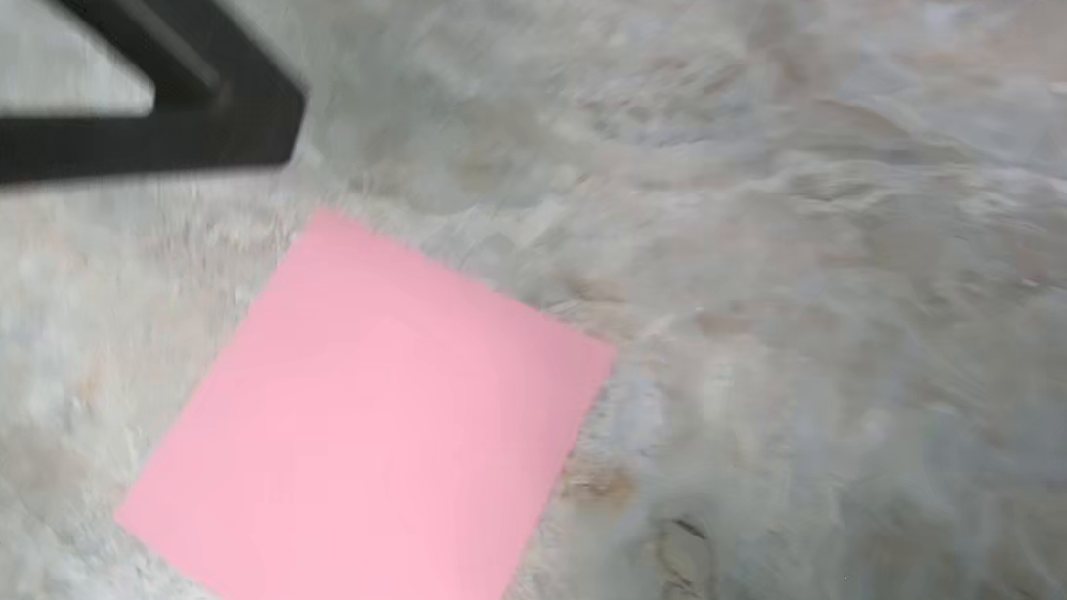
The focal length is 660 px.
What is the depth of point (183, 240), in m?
0.252
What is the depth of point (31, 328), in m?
0.245
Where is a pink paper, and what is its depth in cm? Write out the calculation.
Location: (359, 460)
Edge pixels: (195, 392), (522, 550)
Apparent size = √((522 − 195)² + (550 − 392)²) = 363 px
Physical size ≈ 12.1 cm
Depth = focal length × physical size / apparent size = 660 × 12.1 / 363 = 22.0 cm
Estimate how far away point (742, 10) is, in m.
0.256
